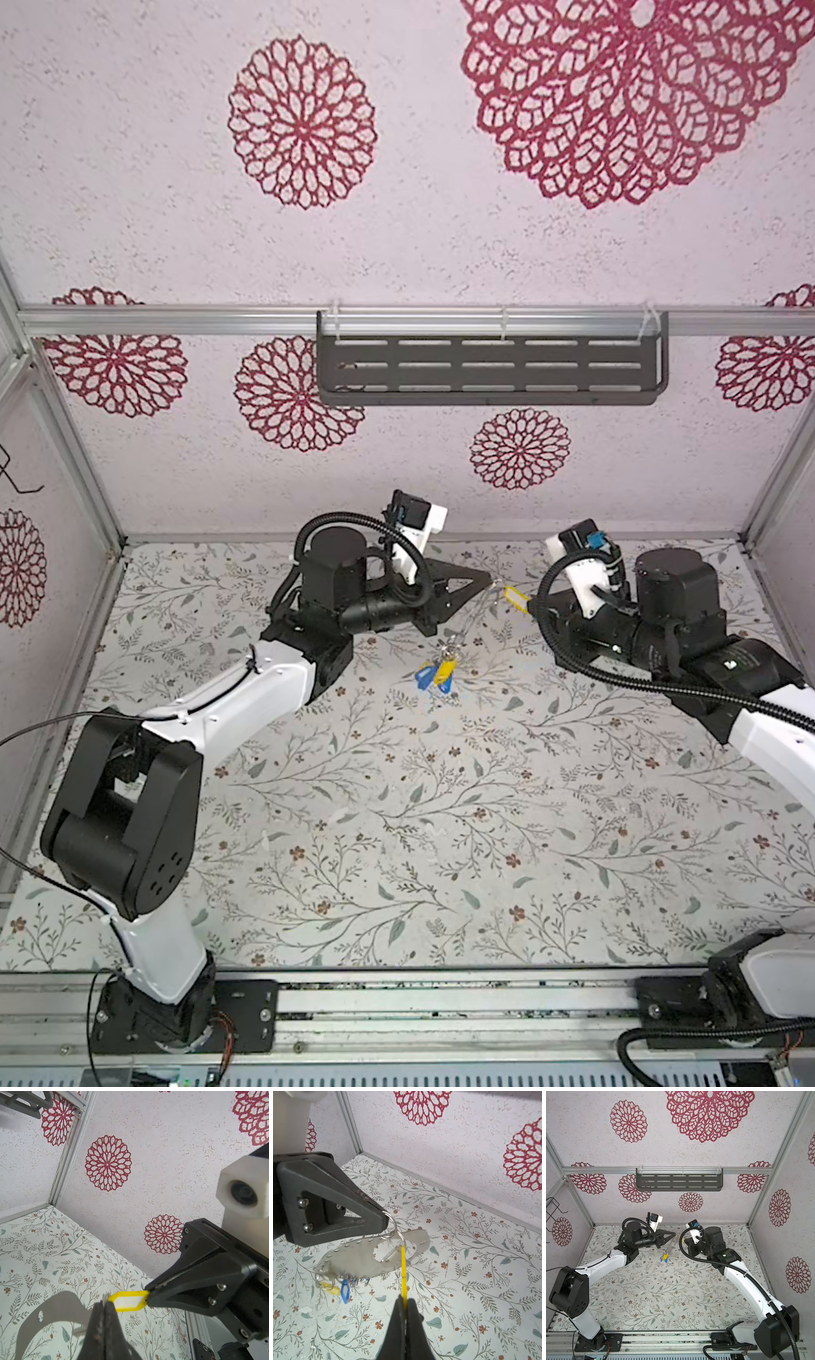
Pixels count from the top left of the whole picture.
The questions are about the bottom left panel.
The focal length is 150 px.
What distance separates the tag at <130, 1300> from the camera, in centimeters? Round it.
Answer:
13
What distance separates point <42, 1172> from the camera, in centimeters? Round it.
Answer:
55
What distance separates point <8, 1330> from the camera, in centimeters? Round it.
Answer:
26
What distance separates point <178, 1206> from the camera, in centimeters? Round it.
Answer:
65
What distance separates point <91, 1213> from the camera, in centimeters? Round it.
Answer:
72
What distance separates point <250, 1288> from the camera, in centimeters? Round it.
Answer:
15
